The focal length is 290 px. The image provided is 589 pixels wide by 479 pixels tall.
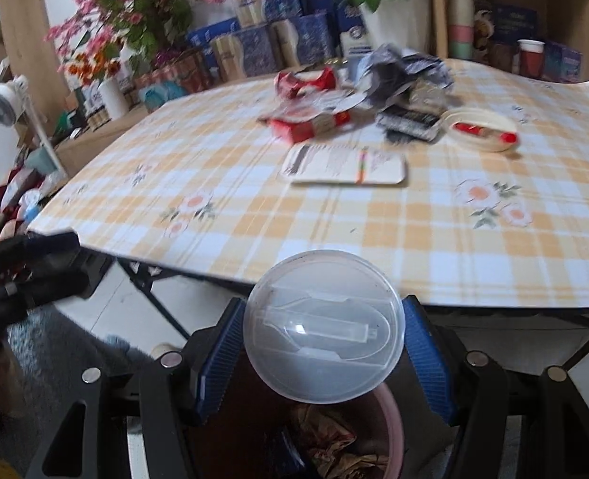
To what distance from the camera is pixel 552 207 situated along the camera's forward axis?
0.17 metres

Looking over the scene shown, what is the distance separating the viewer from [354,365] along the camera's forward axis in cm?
10.2

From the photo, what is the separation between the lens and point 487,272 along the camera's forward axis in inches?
6.05

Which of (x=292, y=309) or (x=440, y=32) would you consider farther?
(x=440, y=32)

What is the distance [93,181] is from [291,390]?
0.53 m

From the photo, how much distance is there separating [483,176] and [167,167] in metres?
0.38

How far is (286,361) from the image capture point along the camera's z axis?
108mm

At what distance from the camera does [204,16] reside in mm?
888

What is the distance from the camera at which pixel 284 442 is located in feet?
1.25

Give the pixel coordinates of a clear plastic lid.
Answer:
(324, 327)

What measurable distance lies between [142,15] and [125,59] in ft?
1.06

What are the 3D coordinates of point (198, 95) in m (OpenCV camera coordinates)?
(-0.266, -0.380, 0.686)

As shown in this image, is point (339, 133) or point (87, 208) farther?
point (87, 208)

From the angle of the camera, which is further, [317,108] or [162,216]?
[317,108]

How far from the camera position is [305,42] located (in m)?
0.74

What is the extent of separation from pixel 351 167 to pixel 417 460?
0.56 meters

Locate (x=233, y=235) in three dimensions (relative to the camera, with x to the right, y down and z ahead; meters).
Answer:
(-0.050, -0.003, 0.235)

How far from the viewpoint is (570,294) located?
12.1cm
